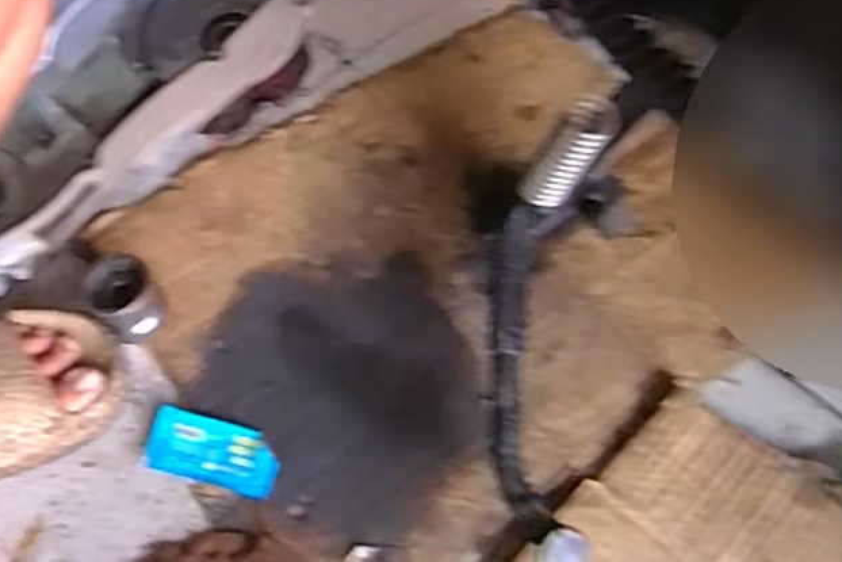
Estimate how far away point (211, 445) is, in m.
0.564
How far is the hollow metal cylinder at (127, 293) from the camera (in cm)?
62.3
